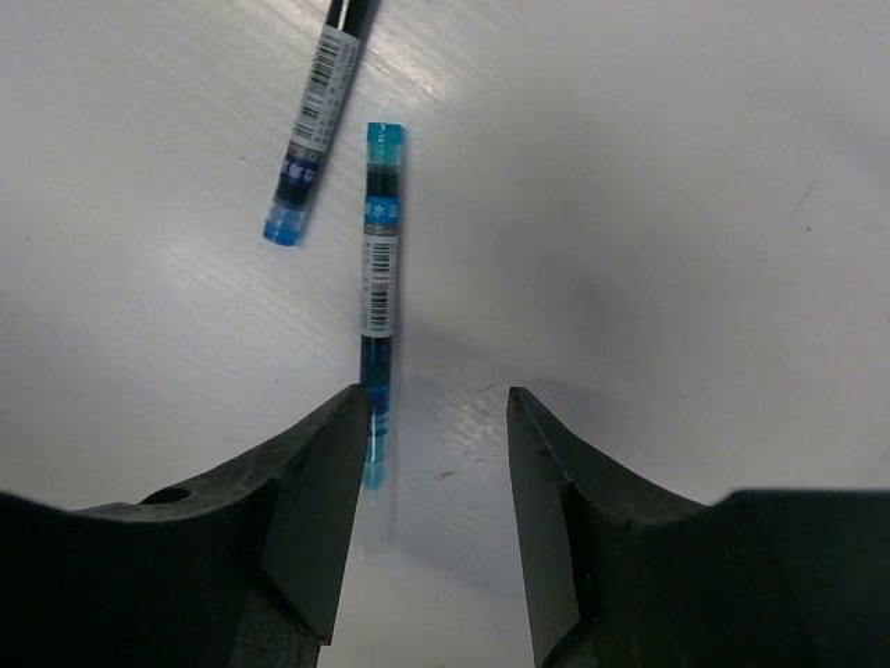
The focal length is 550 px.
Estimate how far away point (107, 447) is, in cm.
18.0
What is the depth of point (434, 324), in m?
0.167
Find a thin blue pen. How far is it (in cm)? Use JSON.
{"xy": [384, 135], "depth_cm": 14.6}
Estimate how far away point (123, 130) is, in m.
0.149
